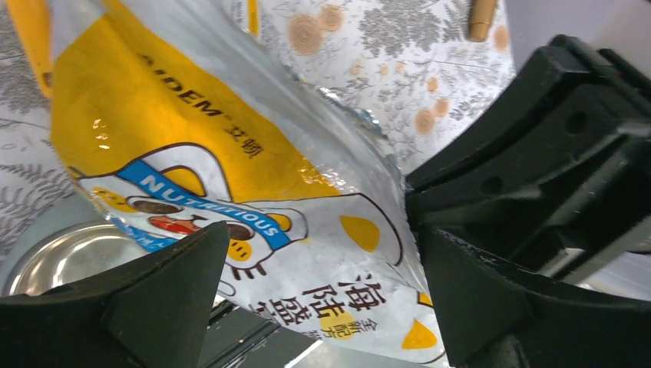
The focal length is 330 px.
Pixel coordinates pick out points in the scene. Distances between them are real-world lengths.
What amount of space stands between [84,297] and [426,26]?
51.2 cm

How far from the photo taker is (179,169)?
0.147 meters

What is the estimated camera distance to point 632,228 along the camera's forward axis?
112 millimetres

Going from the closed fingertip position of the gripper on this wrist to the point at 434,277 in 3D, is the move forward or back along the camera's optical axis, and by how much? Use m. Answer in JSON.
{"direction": "back", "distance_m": 0.025}

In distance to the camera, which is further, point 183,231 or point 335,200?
point 183,231

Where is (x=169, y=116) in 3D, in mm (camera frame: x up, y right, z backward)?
(29, -65, -134)

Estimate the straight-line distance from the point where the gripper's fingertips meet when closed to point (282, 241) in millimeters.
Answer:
36

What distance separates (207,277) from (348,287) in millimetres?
87

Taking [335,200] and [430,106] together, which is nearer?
[335,200]

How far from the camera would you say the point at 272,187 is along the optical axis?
150 millimetres

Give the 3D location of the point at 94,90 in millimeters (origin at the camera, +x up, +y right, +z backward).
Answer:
(38, -90, -127)

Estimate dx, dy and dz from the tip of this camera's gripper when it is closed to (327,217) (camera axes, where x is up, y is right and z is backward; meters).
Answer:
(0.005, 0.002, -0.007)

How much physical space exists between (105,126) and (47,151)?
0.709ft

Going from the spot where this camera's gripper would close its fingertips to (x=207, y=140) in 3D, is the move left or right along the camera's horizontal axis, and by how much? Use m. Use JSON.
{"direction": "left", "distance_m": 0.049}

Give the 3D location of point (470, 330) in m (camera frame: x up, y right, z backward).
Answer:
(-0.041, 0.041, -0.094)

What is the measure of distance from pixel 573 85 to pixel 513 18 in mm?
564

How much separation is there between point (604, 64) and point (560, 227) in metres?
0.061

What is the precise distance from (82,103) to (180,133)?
0.038 metres

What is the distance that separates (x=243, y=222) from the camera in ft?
0.557

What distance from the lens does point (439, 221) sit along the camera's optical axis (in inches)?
5.73

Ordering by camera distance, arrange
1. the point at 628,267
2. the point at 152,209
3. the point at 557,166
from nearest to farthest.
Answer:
the point at 557,166 → the point at 152,209 → the point at 628,267

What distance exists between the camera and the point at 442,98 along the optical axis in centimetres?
50.6

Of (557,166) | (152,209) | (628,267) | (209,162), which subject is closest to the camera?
(557,166)

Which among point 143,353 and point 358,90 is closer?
point 143,353

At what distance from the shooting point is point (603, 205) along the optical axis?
12.3cm

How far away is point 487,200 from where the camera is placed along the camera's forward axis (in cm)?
12.5

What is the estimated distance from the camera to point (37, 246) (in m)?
0.253
